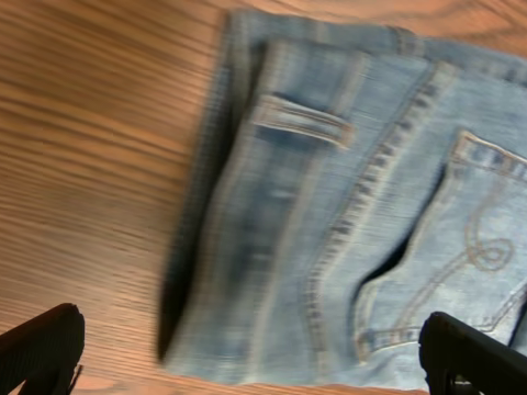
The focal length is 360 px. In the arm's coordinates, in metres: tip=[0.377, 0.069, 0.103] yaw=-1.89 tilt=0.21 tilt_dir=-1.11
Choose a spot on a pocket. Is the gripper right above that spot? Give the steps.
Pocket: at (462, 274)
Where the gripper would land: (230, 226)
Error right in the image ~ 0.157 m
Error up in the image ~ -0.058 m
Image right, in the arm's axes = (cos(yaw), sin(yaw)) = (cos(-1.89), sin(-1.89)) = (-0.314, -0.949)
Image up, in the arm's axes = (-sin(yaw), cos(yaw)) = (0.949, -0.314)
Move = error right * image right + error up * image up = 0.157 * (-0.314, -0.949) + (-0.058) * (0.949, -0.314) = (-0.104, -0.131) m
Goal = tip + move = (0.377, 0.069) + (-0.104, -0.131) = (0.273, -0.062) m
Length of the move = sqrt((-0.104)**2 + (-0.131)**2) = 0.167 m
Lined up (within 0.02 m)? 0.167 >= 0.02, so no
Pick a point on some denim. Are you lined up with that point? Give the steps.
Denim: at (401, 148)
Where the gripper would land: (230, 226)
Error right in the image ~ 0.086 m
Error up in the image ~ 0.032 m
Image right, in the arm's axes = (cos(yaw), sin(yaw)) = (cos(-1.89), sin(-1.89)) = (-0.314, -0.949)
Image up, in the arm's axes = (-sin(yaw), cos(yaw)) = (0.949, -0.314)
Move = error right * image right + error up * image up = 0.086 * (-0.314, -0.949) + 0.032 * (0.949, -0.314) = (0.003, -0.092) m
Goal = tip + move = (0.377, 0.069) + (0.003, -0.092) = (0.380, -0.023) m
Length of the move = sqrt(0.003**2 + (-0.092)**2) = 0.092 m
Lined up (within 0.02 m)? 0.092 >= 0.02, so no
